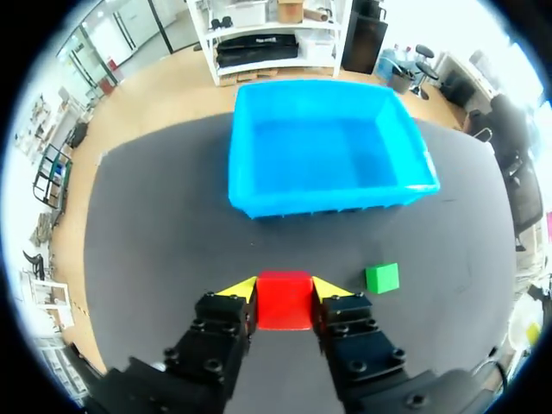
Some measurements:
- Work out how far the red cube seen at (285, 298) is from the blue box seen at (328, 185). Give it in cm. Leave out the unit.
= 16.4
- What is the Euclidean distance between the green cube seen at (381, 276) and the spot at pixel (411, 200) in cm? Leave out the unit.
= 10.9
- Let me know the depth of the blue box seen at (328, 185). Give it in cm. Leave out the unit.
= 22.5
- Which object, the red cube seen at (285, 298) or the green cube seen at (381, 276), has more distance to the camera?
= green cube
